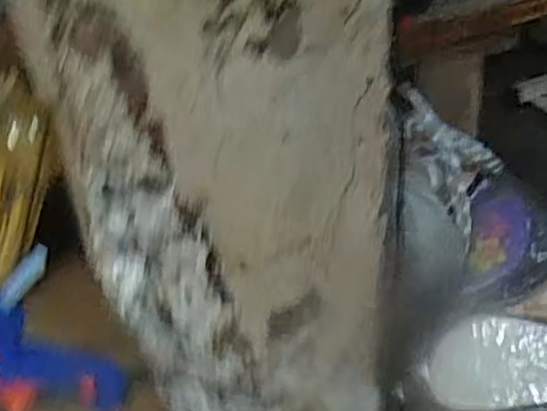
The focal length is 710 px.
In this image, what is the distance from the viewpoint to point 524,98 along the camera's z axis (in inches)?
92.65

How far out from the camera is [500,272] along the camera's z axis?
0.753 m

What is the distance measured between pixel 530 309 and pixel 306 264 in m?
0.371

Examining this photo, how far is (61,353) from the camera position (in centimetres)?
40.6

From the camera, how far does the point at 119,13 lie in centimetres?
37.6

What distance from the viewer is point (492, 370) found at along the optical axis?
2.285 ft

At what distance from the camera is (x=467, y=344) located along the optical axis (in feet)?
2.278

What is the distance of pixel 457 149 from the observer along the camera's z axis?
0.749 metres

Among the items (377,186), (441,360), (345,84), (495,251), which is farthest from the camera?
(495,251)

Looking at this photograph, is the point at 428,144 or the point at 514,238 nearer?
the point at 428,144

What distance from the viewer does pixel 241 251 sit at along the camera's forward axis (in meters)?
0.480

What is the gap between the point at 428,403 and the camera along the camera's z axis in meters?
0.709

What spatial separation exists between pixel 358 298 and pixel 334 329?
3.2 cm

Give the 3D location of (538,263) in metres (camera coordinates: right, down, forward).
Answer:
(0.278, 0.061, 0.750)

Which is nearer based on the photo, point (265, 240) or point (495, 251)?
point (265, 240)

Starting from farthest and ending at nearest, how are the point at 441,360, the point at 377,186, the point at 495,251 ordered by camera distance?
the point at 495,251, the point at 441,360, the point at 377,186

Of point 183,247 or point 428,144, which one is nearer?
point 183,247

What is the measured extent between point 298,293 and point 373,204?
85mm

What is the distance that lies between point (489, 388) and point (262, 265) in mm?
322

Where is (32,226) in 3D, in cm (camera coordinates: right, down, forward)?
(-17.1, 1.5, 50.0)

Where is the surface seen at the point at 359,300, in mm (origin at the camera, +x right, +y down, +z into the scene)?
(69, 76, 567)

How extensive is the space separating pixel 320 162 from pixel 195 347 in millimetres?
166

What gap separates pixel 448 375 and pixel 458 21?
524mm
